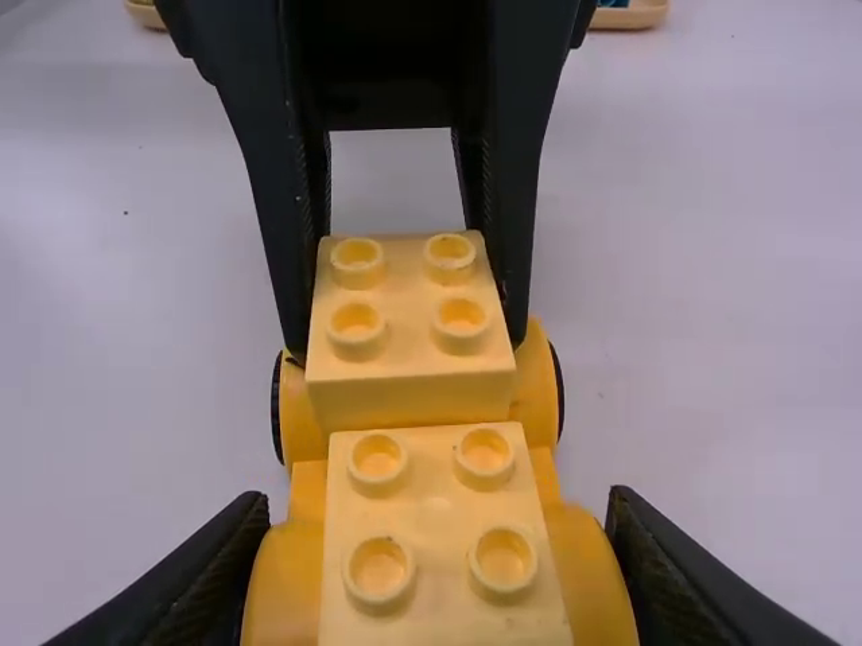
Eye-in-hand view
Seen from the wrist camera, the black wheels at x=275, y=404 sits off the gripper axis vertically, at 0.012 meters up.
Measured along the approach axis, the fingertips are short of the black wheels at x=275, y=404 by 0.020 meters.
To grasp the black wheels at x=275, y=404, the jaws have to slide left.
